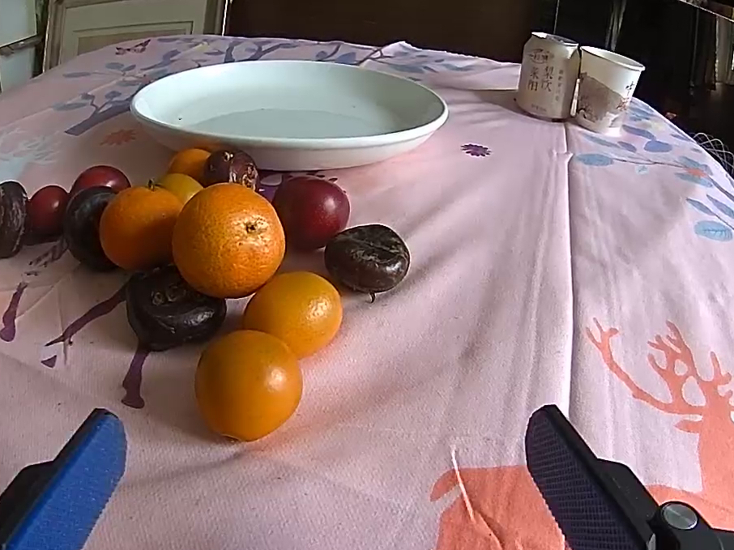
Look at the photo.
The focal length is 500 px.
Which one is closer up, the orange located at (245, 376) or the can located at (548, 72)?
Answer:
The orange
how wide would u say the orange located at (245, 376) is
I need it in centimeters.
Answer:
About 3.7 cm
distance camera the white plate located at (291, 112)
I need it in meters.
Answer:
About 0.434 m
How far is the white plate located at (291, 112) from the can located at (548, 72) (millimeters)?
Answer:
About 275 mm
